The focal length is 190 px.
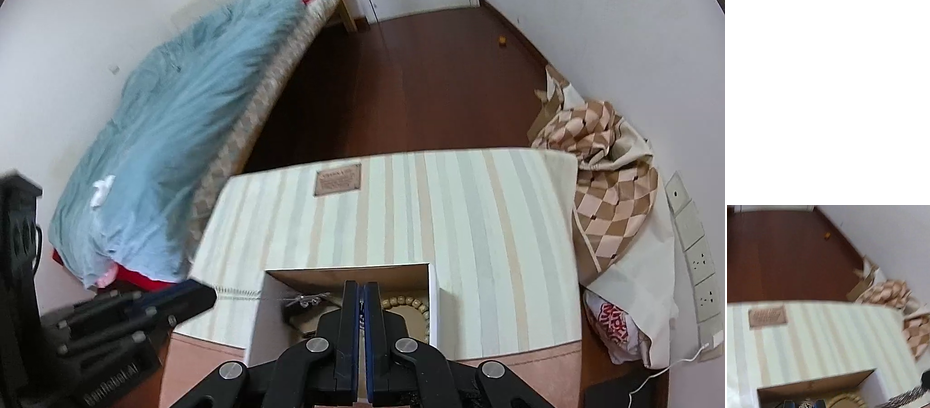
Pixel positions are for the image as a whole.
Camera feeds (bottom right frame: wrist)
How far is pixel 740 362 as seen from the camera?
0.29 meters

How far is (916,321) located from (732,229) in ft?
5.43

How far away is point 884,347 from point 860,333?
60 millimetres

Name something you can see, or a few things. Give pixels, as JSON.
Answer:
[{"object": "silver chain", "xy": [897, 402]}]

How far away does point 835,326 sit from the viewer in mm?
393

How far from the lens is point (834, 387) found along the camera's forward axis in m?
0.27

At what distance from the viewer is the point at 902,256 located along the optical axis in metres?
1.03

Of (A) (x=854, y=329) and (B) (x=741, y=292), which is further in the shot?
(B) (x=741, y=292)

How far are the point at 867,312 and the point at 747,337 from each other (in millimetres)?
273

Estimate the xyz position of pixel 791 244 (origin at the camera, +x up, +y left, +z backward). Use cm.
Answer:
(51.3, 27.9, -148.1)

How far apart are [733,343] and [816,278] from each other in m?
0.97

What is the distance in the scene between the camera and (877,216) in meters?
1.19

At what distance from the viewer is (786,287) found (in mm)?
1109

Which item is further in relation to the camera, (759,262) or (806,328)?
(759,262)

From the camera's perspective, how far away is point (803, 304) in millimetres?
413

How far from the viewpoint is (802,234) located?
166.2 cm

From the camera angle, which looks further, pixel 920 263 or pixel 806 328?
pixel 920 263

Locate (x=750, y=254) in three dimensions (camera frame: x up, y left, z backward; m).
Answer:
(0.403, 0.542, -1.279)
